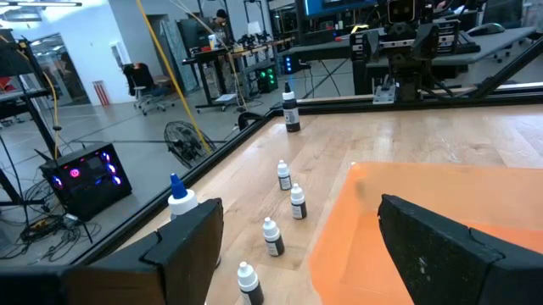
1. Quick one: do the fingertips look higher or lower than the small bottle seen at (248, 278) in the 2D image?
Higher
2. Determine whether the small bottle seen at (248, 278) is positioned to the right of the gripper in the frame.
No
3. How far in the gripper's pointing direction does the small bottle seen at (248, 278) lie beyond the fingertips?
0.098 m
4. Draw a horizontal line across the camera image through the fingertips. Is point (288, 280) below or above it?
Below
